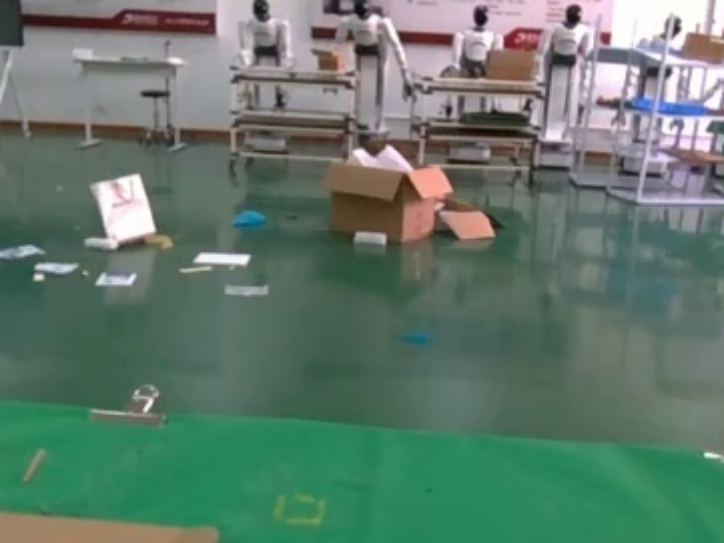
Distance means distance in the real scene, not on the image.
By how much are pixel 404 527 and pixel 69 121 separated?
7190mm

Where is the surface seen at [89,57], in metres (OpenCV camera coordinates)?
(-2.302, -1.812, 6.798)

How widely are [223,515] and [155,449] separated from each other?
130mm

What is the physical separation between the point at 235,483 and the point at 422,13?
639.4 centimetres

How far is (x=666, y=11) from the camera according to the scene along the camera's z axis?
6305mm

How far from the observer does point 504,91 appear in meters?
6.06

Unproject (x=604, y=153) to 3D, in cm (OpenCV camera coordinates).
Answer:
(206.2, -100.3, 662.2)

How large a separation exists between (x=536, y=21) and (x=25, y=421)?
640.3cm

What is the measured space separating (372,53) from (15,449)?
589.3 cm

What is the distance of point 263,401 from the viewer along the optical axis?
8.552ft

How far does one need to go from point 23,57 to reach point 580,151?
4.83m

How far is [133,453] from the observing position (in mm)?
712

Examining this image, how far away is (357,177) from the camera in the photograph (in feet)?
14.51

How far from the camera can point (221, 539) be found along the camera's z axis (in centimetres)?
58.9

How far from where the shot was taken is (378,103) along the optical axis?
21.050 ft

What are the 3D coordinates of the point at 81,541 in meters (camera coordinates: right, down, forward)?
(-0.206, 0.199, 0.577)

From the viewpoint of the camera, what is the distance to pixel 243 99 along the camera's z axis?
6.49 m

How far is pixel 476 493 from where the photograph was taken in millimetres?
656
